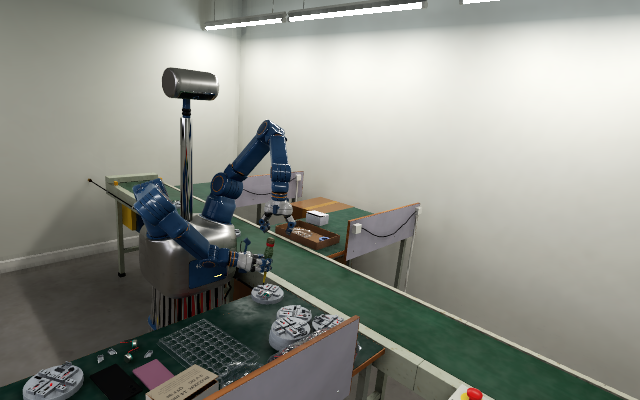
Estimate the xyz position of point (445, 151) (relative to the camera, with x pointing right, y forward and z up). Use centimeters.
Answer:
(86.4, 260.5, 33.4)

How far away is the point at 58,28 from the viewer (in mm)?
2872

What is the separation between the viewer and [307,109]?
11.350 feet

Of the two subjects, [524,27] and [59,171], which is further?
[59,171]

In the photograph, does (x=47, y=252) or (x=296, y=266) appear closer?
(x=296, y=266)

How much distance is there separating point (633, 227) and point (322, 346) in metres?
1.911

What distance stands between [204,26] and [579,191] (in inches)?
135.12

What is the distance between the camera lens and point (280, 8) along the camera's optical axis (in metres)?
3.537

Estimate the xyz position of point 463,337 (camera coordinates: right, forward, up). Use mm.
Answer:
(520, 1372, -499)

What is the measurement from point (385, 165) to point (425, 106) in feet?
1.765

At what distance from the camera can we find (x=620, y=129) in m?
1.945

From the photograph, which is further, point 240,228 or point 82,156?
point 82,156

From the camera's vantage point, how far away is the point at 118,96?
3.282 meters

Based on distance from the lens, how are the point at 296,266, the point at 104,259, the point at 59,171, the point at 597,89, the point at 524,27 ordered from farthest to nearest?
the point at 104,259, the point at 59,171, the point at 524,27, the point at 597,89, the point at 296,266

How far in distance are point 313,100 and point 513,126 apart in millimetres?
1712

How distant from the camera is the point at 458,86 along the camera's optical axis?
2.488 meters

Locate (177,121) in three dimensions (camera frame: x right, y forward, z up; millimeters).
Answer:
(-1399, 3715, 771)

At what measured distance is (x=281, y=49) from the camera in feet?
11.798

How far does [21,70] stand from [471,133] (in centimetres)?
323.4

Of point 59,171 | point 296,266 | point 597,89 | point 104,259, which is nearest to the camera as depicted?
point 296,266

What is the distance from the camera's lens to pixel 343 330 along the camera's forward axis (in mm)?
1022

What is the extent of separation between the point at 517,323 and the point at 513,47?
1.705m

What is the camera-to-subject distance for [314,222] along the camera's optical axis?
245.8 cm
